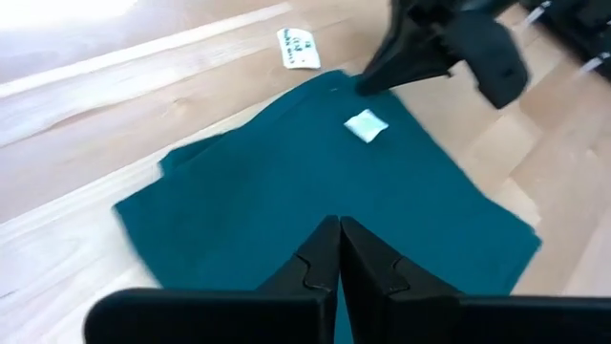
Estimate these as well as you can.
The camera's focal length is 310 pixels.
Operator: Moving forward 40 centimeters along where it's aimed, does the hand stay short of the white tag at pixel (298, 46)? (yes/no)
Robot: no
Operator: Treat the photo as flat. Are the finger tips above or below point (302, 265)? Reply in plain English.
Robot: The finger tips appear above point (302, 265) in the photo.
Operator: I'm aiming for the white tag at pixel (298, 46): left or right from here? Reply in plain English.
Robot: Measured against the claw, the white tag at pixel (298, 46) lies left.
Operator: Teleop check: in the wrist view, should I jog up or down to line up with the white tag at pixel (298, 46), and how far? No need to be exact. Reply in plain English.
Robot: The tool-frame vertical offset from the gripper line to the white tag at pixel (298, 46) comes out to 7 centimeters up.
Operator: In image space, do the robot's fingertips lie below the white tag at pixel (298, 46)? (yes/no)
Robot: Yes.
